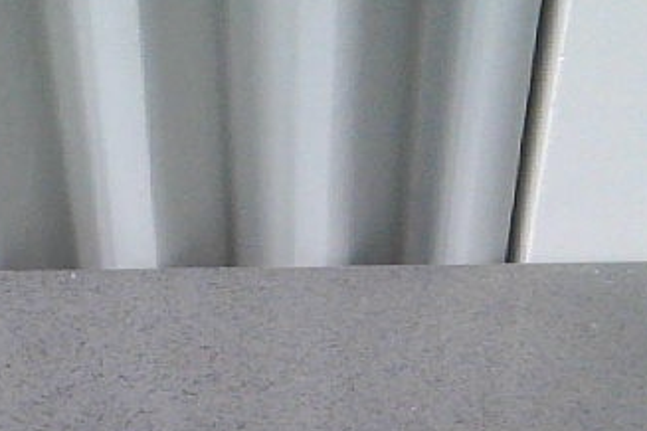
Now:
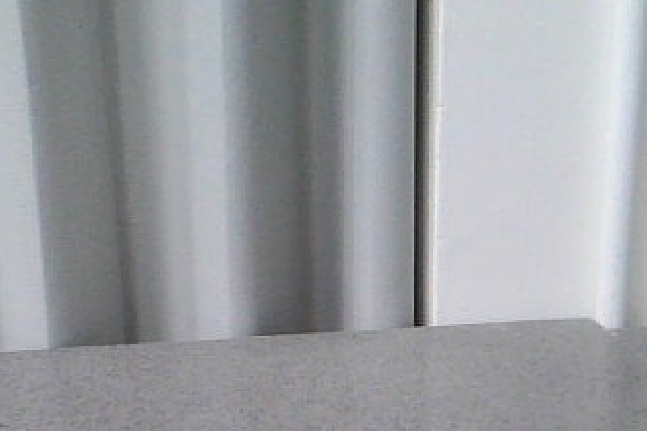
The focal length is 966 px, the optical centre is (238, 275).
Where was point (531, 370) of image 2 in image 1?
[615, 335]
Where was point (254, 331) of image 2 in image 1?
[350, 253]
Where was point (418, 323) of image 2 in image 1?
[512, 256]
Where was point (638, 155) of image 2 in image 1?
out of view
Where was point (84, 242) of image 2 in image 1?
[191, 164]
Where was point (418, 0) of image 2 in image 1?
out of view
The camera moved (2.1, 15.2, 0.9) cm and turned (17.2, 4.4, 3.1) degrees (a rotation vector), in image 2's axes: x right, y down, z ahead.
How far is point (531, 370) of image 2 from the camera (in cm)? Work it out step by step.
Same point in image 1: (615, 335)
Lens distortion: small
Corrected for the turn = (615, 335) rotated by (-17.2, -4.4, -3.1) degrees = (563, 615)
Shift in y = 615 - 370 = 245 px
Pixels from centre = 615 - 275 = 340 px
Depth = (focal length * move down - pixels from centre * move ahead) / shift = (966 * 15.2 - 340 * 0.9) / 245 = (14683.2 - 306) / 245 = 14377.2 / 245 = 58.7 cm
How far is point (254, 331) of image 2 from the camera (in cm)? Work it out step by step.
Same point in image 1: (350, 253)
Lens distortion: small
Corrected for the turn = (350, 253) rotated by (-17.2, -4.4, -3.1) degrees = (284, 545)
Shift in y = 545 - 331 = 214 px
Pixels from centre = 545 - 275 = 270 px
Depth = (focal length * move down - pixels from centre * move ahead) / shift = (966 * 15.2 - 270 * 0.9) / 214 = (14683.2 - 243) / 214 = 14440.2 / 214 = 67.5 cm
